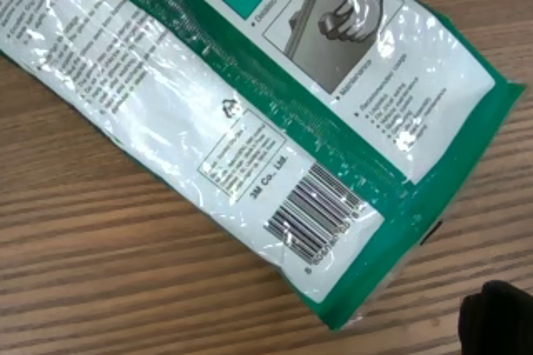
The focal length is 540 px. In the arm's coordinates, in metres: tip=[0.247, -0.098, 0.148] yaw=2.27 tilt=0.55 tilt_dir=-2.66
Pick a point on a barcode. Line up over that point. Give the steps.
Barcode: at (318, 210)
Where the gripper would land: (170, 215)
Offset right in the image ≈ 0.062 m
Offset up in the image ≈ 0.005 m
Image right, in the arm's axes = (cos(yaw), sin(yaw)) = (cos(2.27), sin(2.27)) = (-0.644, 0.765)
Image up, in the arm's axes = (-sin(yaw), cos(yaw)) = (-0.765, -0.644)
Move = offset right × image right + offset up × image up = 0.062 × (-0.644, 0.765) + 0.005 × (-0.765, -0.644) = (-0.044, 0.044) m
New position = tip + move = (0.247, -0.098) + (-0.044, 0.044) = (0.203, -0.054) m
Distance to move = √((-0.044)² + 0.044²) = 0.062 m
Lined up already (within 0.02 m)? 0.062 ≥ 0.02, so no
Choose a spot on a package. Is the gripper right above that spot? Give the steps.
Package: at (300, 97)
Where the gripper would land: (170, 215)
Offset right in the image ≈ 0.051 m
Offset up in the image ≈ 0.053 m
Image right, in the arm's axes = (cos(yaw), sin(yaw)) = (cos(2.27), sin(2.27)) = (-0.644, 0.765)
Image up, in the arm's axes = (-sin(yaw), cos(yaw)) = (-0.765, -0.644)
Move = offset right × image right + offset up × image up = 0.051 × (-0.644, 0.765) + 0.053 × (-0.765, -0.644) = (-0.073, 0.005) m
New position = tip + move = (0.247, -0.098) + (-0.073, 0.005) = (0.174, -0.093) m
Distance to move = √((-0.073)² + 0.005²) = 0.073 m
Lined up (within 0.02 m)? 0.073 ≥ 0.02, so no
